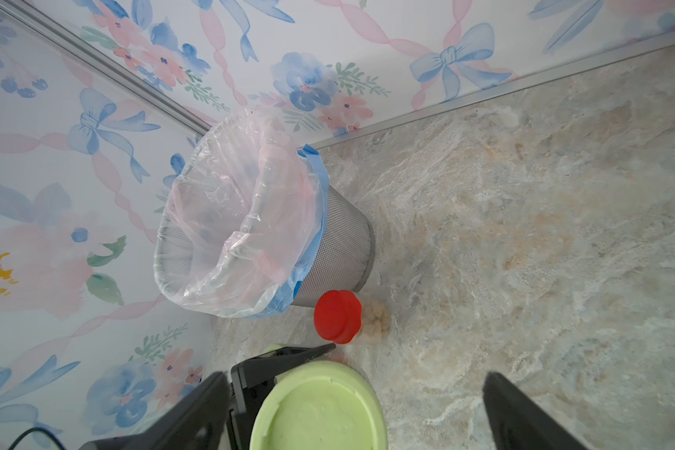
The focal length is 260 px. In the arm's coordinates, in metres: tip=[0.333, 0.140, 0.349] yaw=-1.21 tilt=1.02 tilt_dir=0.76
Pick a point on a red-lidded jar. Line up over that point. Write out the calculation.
Red-lidded jar: at (351, 319)
Going straight down, the gripper lands at: (495, 375)
Offset right in the picture: about -0.154 m
Offset up in the picture: about 0.065 m
Picture right, in the arm's axes = (cos(yaw), sin(yaw)) = (cos(-1.21), sin(-1.21)) = (0.353, -0.936)
Picture up, in the arm's axes = (-sin(yaw), cos(yaw)) = (0.936, 0.353)
Move = offset right * picture right + offset up * picture up = -0.154 * (0.353, -0.936) + 0.065 * (0.936, 0.353) = (0.006, 0.167) m
New position = tip + move = (0.333, 0.140) + (0.006, 0.167) = (0.339, 0.307) m
Distance to move = sqrt(0.006^2 + 0.167^2) = 0.167 m
Lined up before moving (within 0.02 m)? 0.167 >= 0.02, so no
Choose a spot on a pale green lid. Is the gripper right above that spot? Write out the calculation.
Pale green lid: at (320, 428)
Going straight down, the gripper lands at: (495, 375)
Offset right in the picture: about -0.058 m
Offset up in the picture: about -0.024 m
Picture right, in the arm's axes = (cos(yaw), sin(yaw)) = (cos(-1.21), sin(-1.21)) = (0.353, -0.936)
Picture up, in the arm's axes = (-sin(yaw), cos(yaw)) = (0.936, 0.353)
Move = offset right * picture right + offset up * picture up = -0.058 * (0.353, -0.936) + (-0.024) * (0.936, 0.353) = (-0.043, 0.046) m
New position = tip + move = (0.333, 0.140) + (-0.043, 0.046) = (0.290, 0.186) m
Distance to move = sqrt((-0.043)^2 + 0.046^2) = 0.063 m
Lined up (within 0.02 m)? 0.063 >= 0.02, so no
